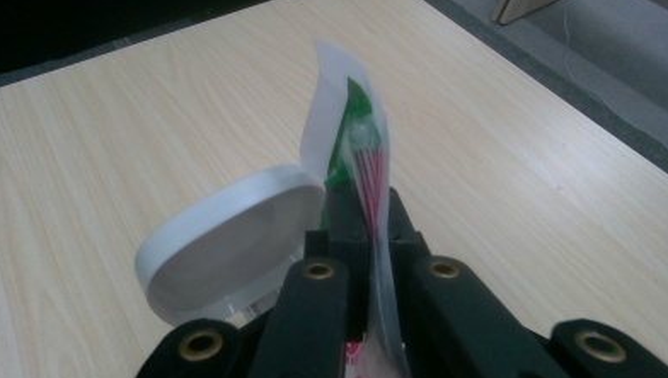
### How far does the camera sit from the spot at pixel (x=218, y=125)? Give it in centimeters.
Roughly 35.8 centimeters.

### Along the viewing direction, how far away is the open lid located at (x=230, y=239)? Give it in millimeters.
127 millimeters, roughly.

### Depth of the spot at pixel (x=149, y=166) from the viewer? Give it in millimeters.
I'd say 325 millimeters.

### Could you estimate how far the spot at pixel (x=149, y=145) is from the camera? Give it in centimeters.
Close to 33.7 centimeters.

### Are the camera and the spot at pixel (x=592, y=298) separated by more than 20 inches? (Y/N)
N.

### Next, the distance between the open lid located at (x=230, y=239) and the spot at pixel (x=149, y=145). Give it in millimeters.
~257 millimeters

